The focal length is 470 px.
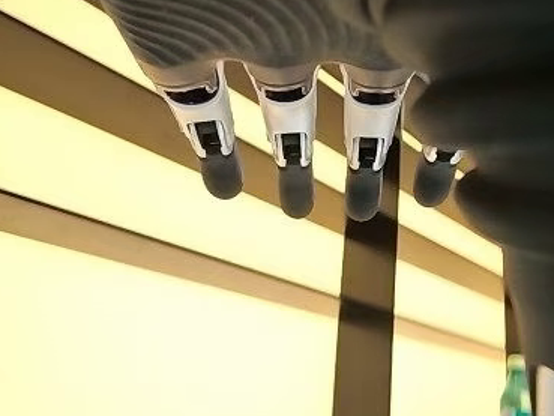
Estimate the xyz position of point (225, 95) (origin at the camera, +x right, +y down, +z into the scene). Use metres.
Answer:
(-0.014, -0.031, 0.141)

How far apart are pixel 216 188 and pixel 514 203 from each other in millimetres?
123

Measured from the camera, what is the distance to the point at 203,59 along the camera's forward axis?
0.331 feet

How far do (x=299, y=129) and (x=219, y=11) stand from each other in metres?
0.079

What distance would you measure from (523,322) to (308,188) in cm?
11.9

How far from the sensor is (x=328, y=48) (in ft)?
0.296

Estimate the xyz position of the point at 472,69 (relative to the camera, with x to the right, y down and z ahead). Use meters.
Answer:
(0.024, -0.017, 0.060)

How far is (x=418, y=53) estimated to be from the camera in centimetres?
6.4

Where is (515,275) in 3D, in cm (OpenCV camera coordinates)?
(3.8, 1.1, 7.1)

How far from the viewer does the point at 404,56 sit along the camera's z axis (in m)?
0.068

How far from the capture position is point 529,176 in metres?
0.060

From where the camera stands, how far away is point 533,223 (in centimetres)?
6.1

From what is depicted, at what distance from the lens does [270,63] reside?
0.098 m

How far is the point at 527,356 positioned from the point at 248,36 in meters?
0.075

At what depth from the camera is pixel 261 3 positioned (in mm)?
82

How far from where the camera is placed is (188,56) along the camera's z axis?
10.0cm
